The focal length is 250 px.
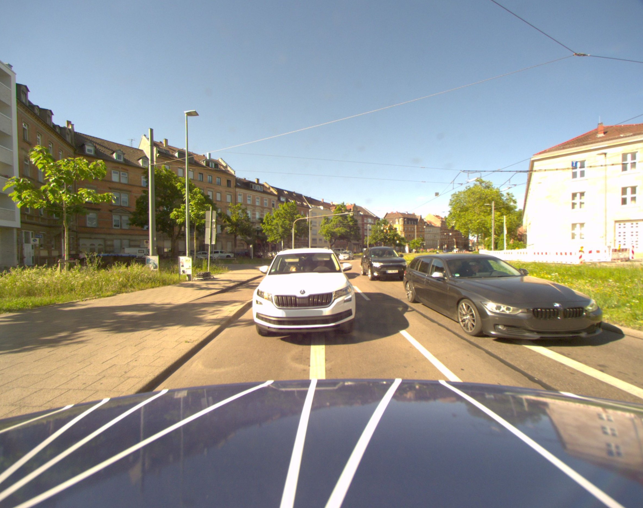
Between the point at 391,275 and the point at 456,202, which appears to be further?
the point at 456,202

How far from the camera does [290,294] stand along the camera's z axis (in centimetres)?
414

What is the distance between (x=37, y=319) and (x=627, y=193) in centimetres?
4505

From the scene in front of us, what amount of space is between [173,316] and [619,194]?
42.0m

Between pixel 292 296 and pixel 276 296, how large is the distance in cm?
26

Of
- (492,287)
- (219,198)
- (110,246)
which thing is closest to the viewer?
(492,287)

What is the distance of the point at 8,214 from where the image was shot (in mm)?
21713

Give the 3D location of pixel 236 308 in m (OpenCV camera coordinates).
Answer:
(-2.51, 1.59, 7.23)

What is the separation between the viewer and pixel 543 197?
31.0m

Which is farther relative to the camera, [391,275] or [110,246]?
[110,246]

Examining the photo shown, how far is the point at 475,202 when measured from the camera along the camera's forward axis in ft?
189

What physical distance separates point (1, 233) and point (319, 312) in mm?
35225

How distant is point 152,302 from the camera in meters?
7.81

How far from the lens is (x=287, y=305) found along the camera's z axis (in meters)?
3.89

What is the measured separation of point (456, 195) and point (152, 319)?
7084 centimetres

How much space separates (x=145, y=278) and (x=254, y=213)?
170 ft

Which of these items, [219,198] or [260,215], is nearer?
[219,198]

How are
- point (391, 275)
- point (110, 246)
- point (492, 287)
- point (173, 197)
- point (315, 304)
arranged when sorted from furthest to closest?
point (110, 246) > point (173, 197) > point (391, 275) > point (492, 287) > point (315, 304)

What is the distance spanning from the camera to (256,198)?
60.6 metres

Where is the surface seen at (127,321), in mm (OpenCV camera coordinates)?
(-4518, 1574, 5669)

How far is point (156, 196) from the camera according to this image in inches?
1094

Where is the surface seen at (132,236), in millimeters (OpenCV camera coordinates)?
(-31079, -2804, 39943)

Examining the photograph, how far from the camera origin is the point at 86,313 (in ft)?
20.4
